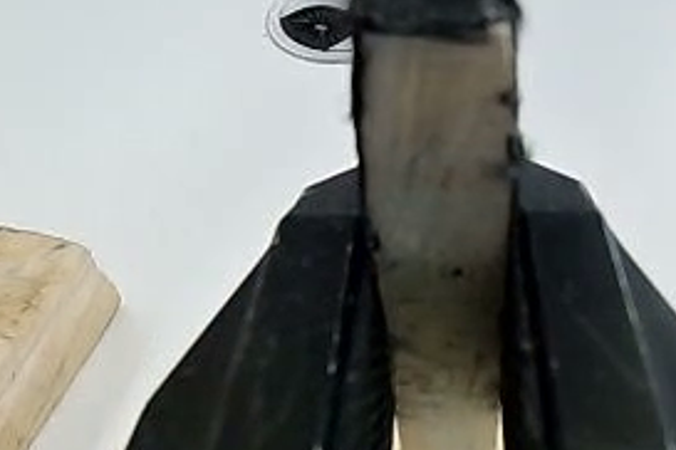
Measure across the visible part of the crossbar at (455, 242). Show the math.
Real size ≈ 1.3 cm
Edge pixels: (370, 242), (506, 242)
Apparent size = 506 − 370 = 136 px
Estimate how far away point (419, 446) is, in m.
0.087
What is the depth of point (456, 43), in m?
0.060
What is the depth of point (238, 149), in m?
0.235
